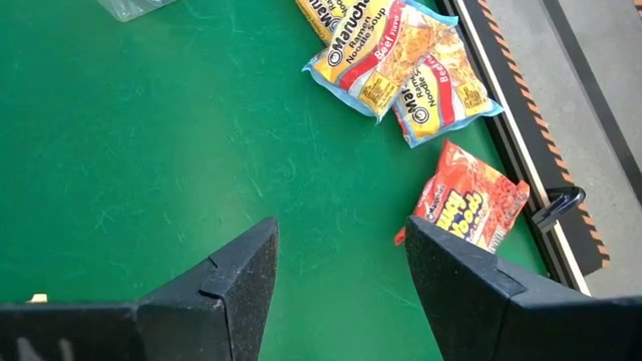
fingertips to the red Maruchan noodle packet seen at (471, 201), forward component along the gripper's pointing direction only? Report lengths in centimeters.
24.4 centimeters.
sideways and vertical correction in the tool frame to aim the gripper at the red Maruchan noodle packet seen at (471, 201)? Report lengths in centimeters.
Right by 16.4 centimeters / down by 9.8 centimeters.
